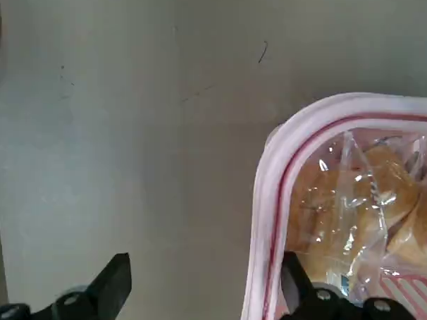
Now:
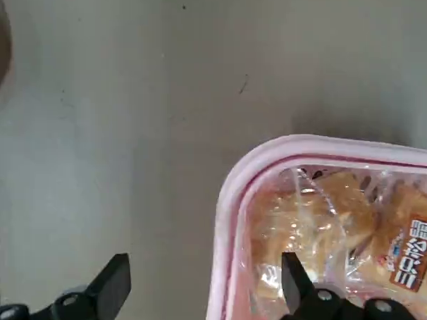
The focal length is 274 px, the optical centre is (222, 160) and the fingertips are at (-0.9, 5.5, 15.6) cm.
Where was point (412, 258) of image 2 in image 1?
out of view
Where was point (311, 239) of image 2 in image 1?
[351, 223]
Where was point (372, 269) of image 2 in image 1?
[418, 252]
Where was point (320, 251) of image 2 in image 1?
[358, 238]
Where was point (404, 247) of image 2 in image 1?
out of view
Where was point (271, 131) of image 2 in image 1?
[293, 105]
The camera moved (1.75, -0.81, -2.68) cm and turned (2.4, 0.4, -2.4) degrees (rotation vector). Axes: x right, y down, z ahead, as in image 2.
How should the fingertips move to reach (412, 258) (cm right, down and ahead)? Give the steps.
Match in image 1: out of view, so can't triangulate
Estimated depth ~ 20.2 cm
Right of the camera ~ 14.2 cm
Down from the camera ~ 7.3 cm
From the fingertips = (right, down, depth) - fingertips = (14.2, 7.3, 20.2) - (-0.9, 5.5, 15.6) = (15.1, 1.8, 4.6) cm
Between the fingers? no
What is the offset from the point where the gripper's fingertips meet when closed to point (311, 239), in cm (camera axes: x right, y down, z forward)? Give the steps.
Match in image 1: (351, 223)
Lens distortion: small
With the camera's turn undone = (351, 223) rotated by (-2.4, -0.4, 2.4) degrees = (347, 240)
Disparity in x = 347 - 311 = 36 px
Pixels from centre = 347 - 222 = 125 px
Depth = (focal length * move right - pixels from centre * move ahead) / disparity = (274 * 1.75 - 125 * (-2.68)) / 36 = (479.5 - (-335)) / 36 = 814.5 / 36 = 22.6 cm
Right of the camera = (x - centre x) * depth / focal length = (311 - 222) * 22.6 / 274 = 7.3 cm
Down from the camera = (y - centre y) * depth / focal length = (239 - 160) * 22.6 / 274 = 6.5 cm
From the fingertips = (right, down, depth) - fingertips = (7.3, 6.5, 22.6) - (-0.9, 5.5, 15.6) = (8.2, 1.0, 7.0) cm
Between the fingers? no
